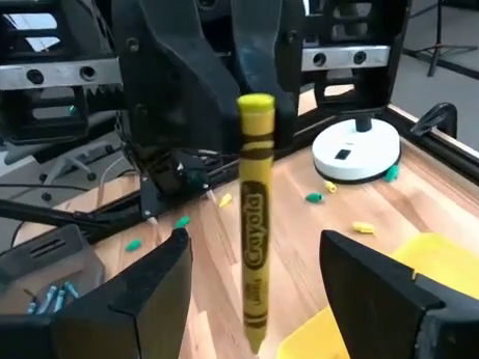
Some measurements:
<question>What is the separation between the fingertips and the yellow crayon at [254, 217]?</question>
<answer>about 0.7 inches</answer>
